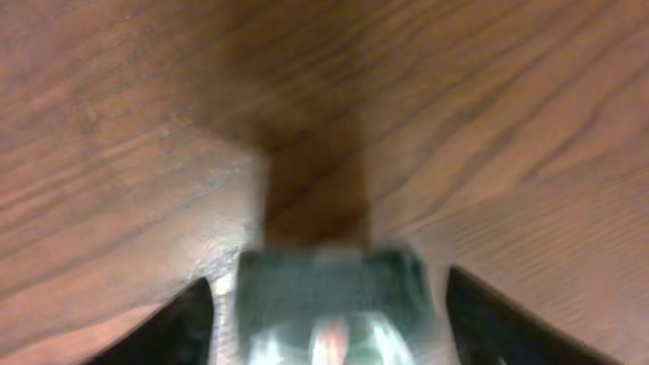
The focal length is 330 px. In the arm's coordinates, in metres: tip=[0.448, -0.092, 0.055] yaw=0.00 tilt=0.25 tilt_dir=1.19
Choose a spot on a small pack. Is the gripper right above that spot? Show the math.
Small pack: pixel (330, 289)
Spot straight below the gripper: (309, 227)
Error right in the image: about 0.009 m
Error up in the image: about -0.024 m
Image right, in the arm's axes = (cos(yaw), sin(yaw)) = (cos(0.00), sin(0.00)) = (1.000, 0.000)
Image up, in the arm's axes = (-sin(yaw), cos(yaw)) = (0.000, 1.000)
Move = error right * image right + error up * image up = 0.009 * (1.000, 0.000) + (-0.024) * (0.000, 1.000) = (0.009, -0.024) m
Target = tip + move = (0.448, -0.092) + (0.009, -0.024) = (0.457, -0.116) m
Distance to move = sqrt(0.009^2 + (-0.024)^2) = 0.026 m
Lined up (within 0.02 m)? 0.026 >= 0.02, so no
